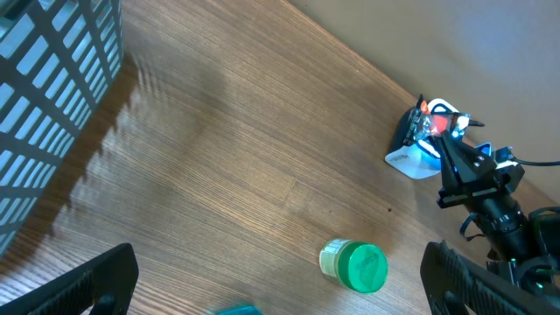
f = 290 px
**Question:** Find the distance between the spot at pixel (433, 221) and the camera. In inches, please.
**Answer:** approximately 21.3 inches

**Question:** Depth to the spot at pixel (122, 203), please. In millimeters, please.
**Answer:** approximately 368 millimeters

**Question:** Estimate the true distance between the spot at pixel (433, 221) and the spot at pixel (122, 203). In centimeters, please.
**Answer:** approximately 53.2 centimeters

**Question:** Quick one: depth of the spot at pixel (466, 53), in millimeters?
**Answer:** approximately 457 millimeters

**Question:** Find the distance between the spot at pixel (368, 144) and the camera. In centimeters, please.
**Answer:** approximately 51.9 centimeters

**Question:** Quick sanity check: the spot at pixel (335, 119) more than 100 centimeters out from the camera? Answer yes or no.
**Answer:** no

